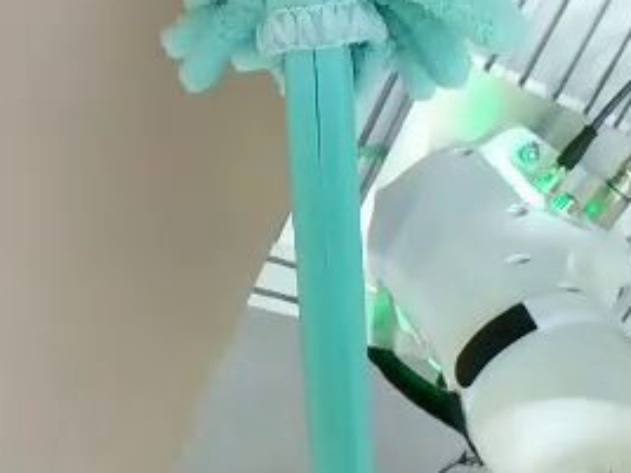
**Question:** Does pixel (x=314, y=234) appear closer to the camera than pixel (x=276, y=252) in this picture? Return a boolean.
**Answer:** True

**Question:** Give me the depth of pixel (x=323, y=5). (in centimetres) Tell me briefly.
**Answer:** Maybe 11.0 centimeters.

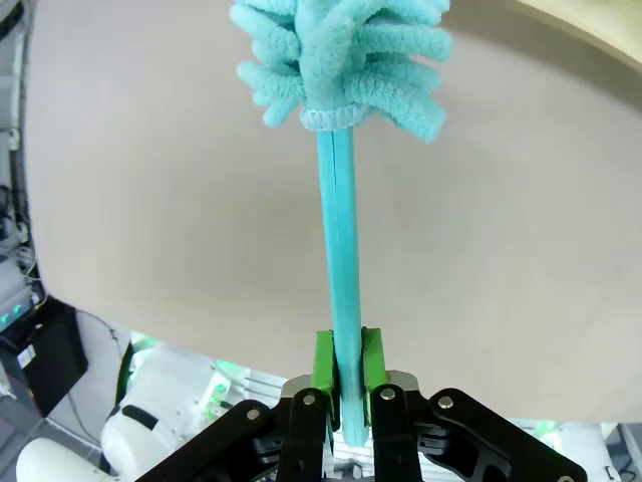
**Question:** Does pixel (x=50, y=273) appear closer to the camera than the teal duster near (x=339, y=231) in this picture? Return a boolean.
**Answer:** False

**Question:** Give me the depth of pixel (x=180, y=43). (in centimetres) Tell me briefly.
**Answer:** Maybe 29.3 centimeters.

